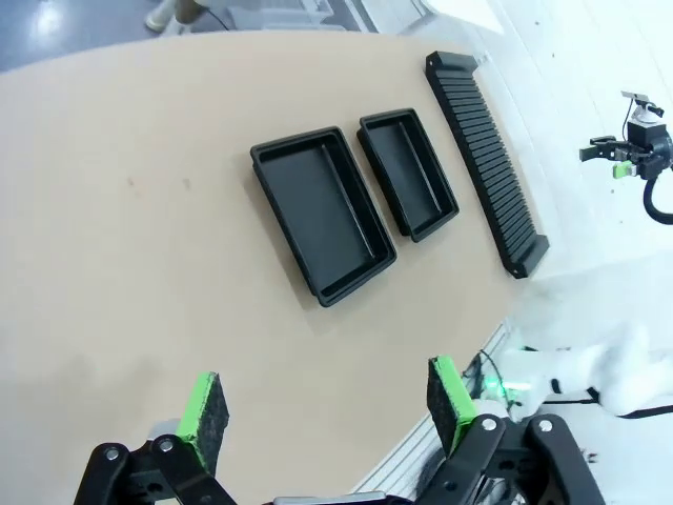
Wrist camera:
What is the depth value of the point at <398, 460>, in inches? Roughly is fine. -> The camera is 25 inches from the point at <398, 460>.
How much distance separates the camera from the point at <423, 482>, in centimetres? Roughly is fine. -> 68 centimetres or so.
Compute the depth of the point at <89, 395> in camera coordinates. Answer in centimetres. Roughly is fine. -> Maybe 27 centimetres.
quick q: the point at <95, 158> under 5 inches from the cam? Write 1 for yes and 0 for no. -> 0
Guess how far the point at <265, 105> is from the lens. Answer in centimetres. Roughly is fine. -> Somewhere near 44 centimetres.
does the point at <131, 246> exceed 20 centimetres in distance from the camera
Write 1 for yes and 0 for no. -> 1
